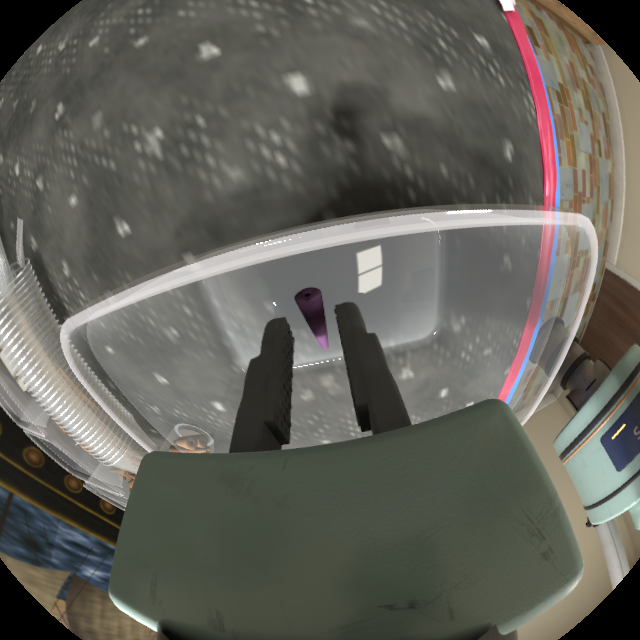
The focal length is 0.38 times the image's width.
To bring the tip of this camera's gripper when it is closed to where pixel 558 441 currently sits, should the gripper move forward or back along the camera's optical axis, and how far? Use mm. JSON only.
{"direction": "forward", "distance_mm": 164}

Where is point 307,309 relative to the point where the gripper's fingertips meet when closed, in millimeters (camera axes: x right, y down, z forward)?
(-2, 2, -18)

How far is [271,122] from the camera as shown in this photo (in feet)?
0.266

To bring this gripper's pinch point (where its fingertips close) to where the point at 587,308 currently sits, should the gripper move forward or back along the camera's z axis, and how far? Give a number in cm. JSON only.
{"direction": "forward", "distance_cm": 91.4}

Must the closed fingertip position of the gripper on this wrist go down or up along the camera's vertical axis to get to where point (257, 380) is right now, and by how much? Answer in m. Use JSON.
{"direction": "down", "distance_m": 0.029}

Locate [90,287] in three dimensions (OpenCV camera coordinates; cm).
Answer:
(-16.2, -2.3, 11.3)

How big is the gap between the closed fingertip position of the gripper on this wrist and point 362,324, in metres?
0.045

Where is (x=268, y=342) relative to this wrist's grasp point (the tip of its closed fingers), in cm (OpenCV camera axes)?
(-1.8, 1.7, -3.5)

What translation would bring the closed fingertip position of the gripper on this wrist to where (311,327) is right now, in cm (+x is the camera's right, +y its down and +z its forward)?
(0.0, 1.2, -0.8)

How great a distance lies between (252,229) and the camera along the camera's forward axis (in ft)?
0.355

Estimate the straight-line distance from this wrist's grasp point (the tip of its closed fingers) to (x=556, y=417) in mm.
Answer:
2825

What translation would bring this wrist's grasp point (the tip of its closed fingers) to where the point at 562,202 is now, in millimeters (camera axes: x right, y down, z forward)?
(1254, -598, 536)

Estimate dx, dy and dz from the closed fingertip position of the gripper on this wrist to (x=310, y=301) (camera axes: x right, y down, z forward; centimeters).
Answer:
(0.0, -0.1, -2.1)

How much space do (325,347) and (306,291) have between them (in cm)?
3.7

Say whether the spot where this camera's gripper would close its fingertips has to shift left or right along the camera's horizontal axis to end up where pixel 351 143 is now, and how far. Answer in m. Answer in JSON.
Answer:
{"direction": "right", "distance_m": 0.019}

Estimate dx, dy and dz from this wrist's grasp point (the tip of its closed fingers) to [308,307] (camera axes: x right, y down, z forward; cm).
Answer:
(-0.1, 0.2, -1.9)

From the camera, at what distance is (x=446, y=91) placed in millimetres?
70

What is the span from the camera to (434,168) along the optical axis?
94 mm
